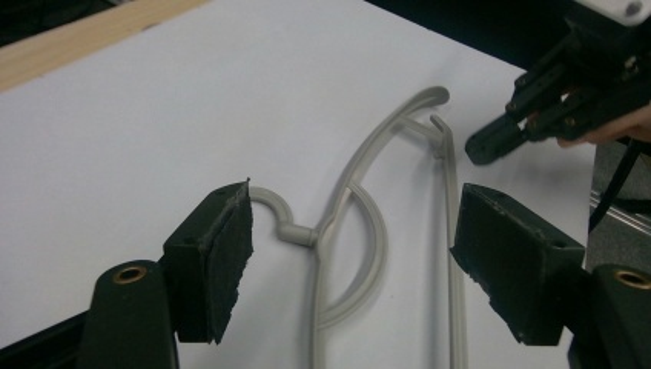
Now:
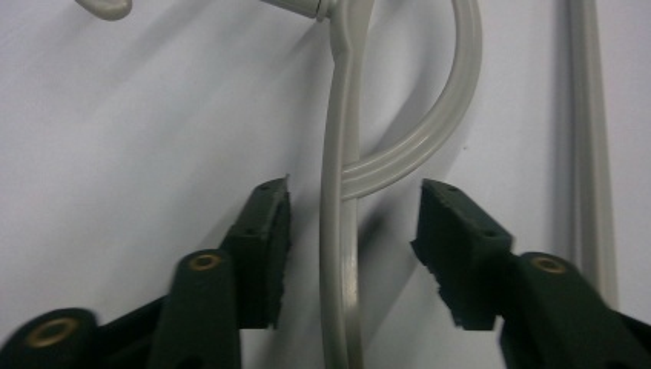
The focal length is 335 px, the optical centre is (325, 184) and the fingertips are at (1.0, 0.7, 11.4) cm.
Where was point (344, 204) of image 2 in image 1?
[319, 333]
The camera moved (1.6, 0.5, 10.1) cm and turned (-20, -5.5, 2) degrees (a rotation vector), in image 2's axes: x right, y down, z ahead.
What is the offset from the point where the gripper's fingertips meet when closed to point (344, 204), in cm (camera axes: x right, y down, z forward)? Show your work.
In image 1: (319, 333)
Lens distortion: small, but the parallax is too slight for a reliable depth
Depth ≈ 9.1 cm
Right of the camera = (x - centre x) · depth / focal length = (344 - 325) · 9.1 / 335 = 0.5 cm
Down from the camera = (y - centre y) · depth / focal length = (204 - 184) · 9.1 / 335 = 0.5 cm
Offset = (right, down, depth) - fingertips = (0.5, 0.5, 9.1) - (1.0, 0.7, 11.4) = (-0.5, -0.2, -2.3) cm
Is that point where the fingertips would close? yes
